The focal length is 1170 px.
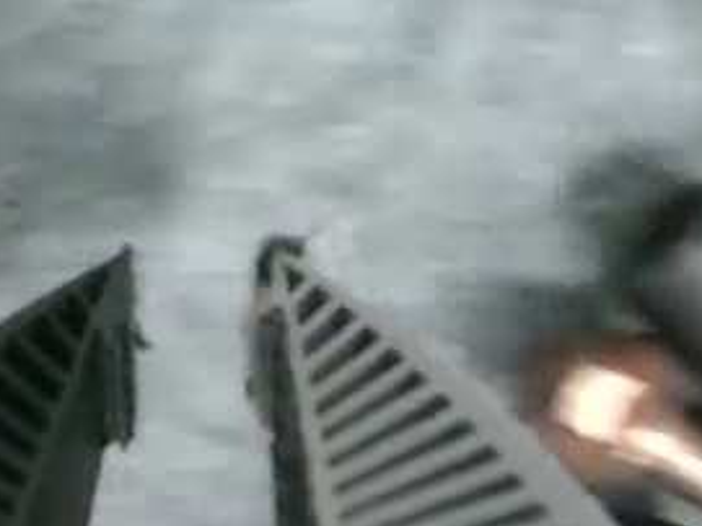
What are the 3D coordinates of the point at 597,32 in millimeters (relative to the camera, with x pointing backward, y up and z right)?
(-156, 30, 32)

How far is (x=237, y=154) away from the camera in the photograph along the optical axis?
0.153m

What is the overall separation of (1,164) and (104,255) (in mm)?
18

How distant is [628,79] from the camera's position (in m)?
0.157

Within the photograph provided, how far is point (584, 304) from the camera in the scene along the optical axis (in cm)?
15.9

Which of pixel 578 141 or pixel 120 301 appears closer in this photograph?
pixel 120 301

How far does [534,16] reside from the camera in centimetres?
15.5

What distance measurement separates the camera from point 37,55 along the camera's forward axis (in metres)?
0.149

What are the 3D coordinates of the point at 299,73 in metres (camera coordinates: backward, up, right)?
(-0.153, 0.025, -0.007)

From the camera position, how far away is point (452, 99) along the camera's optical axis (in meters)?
0.155

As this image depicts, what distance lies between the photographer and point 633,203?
158 mm

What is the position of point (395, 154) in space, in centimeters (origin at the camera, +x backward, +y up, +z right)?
(-15.5, 1.4, 0.6)

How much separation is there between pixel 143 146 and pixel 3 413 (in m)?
0.055

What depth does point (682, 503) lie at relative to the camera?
0.531ft

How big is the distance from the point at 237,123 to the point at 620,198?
0.050m

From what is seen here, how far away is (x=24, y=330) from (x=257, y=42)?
55 mm

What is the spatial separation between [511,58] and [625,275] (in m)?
0.031

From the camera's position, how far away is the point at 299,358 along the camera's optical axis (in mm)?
105
